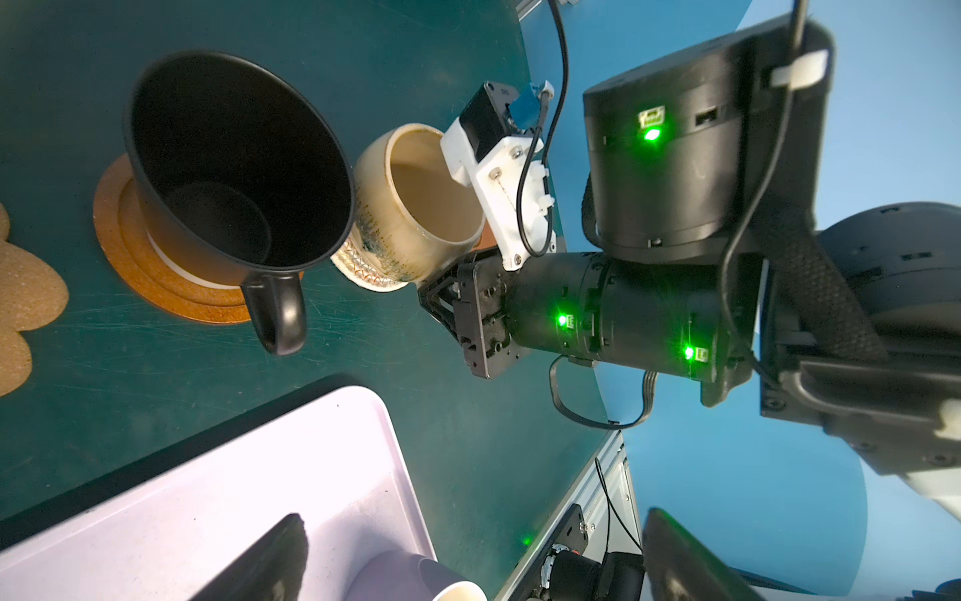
Input: Tell me whether the jaws would still fall short of the black mug once pushed 0.1 metres along their axis. Yes or no?
Output: Yes
Input: In a straight line, how far is the brown wooden coaster at pixel (201, 303) from the fingertips? [meters]
Output: 0.217 metres
Input: What's the lateral misalignment of the black mug relative to the jaws? [meters]
Output: 0.142 metres left
